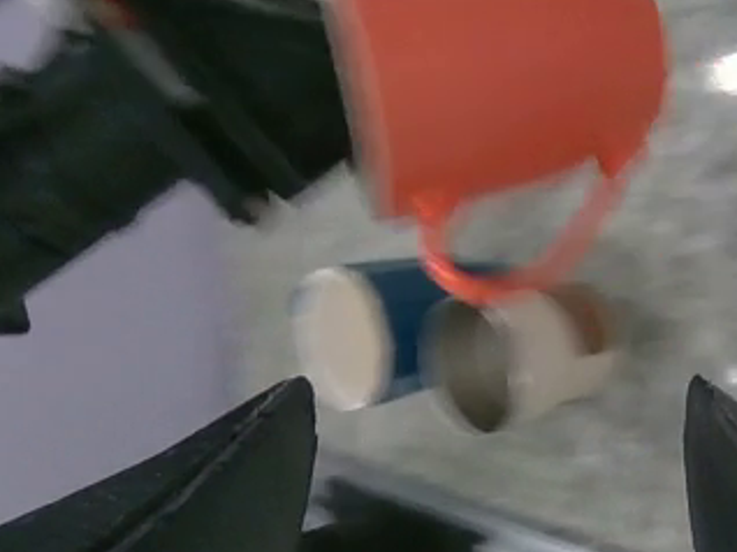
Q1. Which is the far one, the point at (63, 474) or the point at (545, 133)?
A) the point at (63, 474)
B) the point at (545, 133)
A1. A) the point at (63, 474)

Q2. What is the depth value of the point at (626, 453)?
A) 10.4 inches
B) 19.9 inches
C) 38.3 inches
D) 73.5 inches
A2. B) 19.9 inches

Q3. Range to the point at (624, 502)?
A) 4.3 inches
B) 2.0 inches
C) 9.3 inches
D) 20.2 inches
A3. D) 20.2 inches

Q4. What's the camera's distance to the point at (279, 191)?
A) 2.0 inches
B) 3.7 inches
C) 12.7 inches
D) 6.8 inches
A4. C) 12.7 inches

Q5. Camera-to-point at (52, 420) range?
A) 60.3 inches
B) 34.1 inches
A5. B) 34.1 inches

